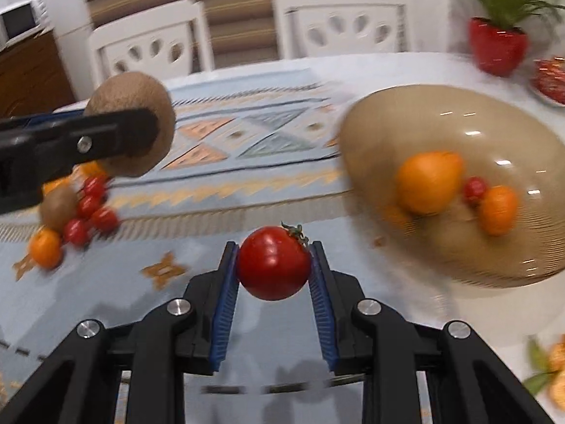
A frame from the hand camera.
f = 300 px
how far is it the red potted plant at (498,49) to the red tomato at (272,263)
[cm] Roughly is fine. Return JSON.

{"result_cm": 66}

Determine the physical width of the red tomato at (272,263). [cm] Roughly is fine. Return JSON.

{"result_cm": 3}

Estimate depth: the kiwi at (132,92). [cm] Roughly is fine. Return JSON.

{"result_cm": 13}

